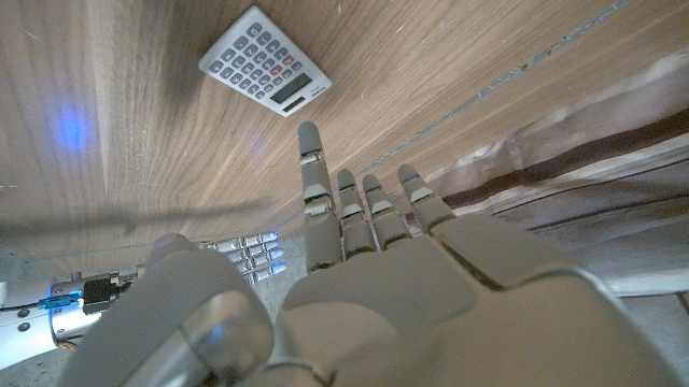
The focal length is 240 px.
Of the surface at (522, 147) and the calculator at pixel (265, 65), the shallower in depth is the calculator at pixel (265, 65).
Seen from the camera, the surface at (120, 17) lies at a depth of one hundred twenty-five millimetres.
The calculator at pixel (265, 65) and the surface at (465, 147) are four hundred sixty millimetres apart.
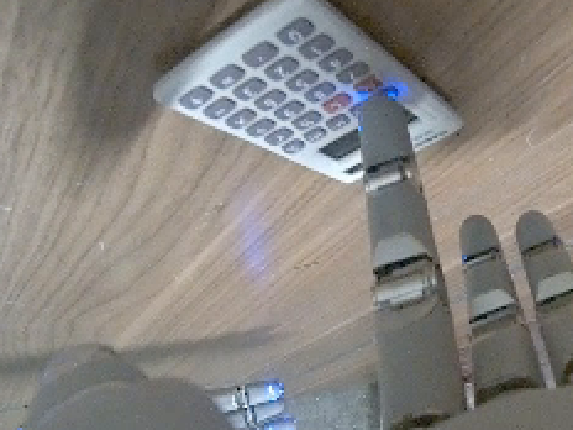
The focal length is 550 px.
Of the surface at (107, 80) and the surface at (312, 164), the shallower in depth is the surface at (107, 80).
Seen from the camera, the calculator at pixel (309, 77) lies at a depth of one hundred sixty-five millimetres.
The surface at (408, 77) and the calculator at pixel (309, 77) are thirty millimetres apart.
